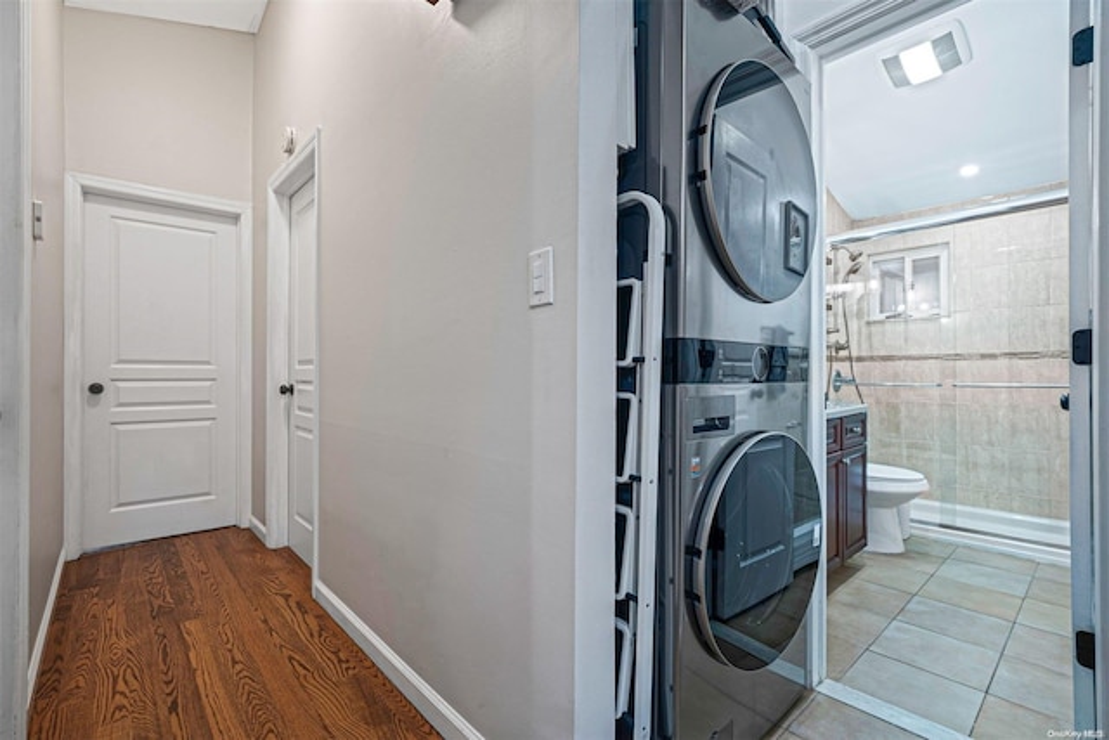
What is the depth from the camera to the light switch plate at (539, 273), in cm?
109.2
